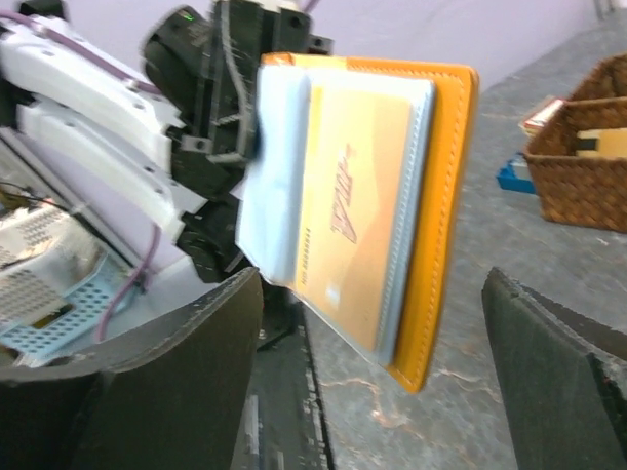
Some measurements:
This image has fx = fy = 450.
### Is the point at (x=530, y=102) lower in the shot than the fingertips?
No

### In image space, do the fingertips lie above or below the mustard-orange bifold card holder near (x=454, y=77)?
Below

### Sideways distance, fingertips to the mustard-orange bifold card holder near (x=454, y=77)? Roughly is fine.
Right 0.02 m

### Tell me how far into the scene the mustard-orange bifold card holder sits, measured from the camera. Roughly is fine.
0.12 m

